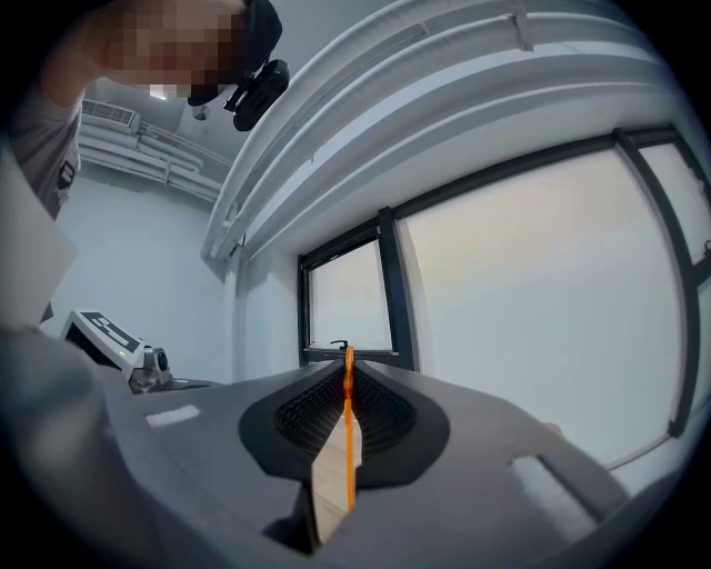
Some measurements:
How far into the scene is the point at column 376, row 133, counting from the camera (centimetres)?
68.3 cm
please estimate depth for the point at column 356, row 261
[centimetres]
111.4 cm
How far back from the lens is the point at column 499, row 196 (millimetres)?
631 mm
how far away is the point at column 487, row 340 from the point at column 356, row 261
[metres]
0.864 m
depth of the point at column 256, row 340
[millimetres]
1311 mm
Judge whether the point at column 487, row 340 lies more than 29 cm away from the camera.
yep
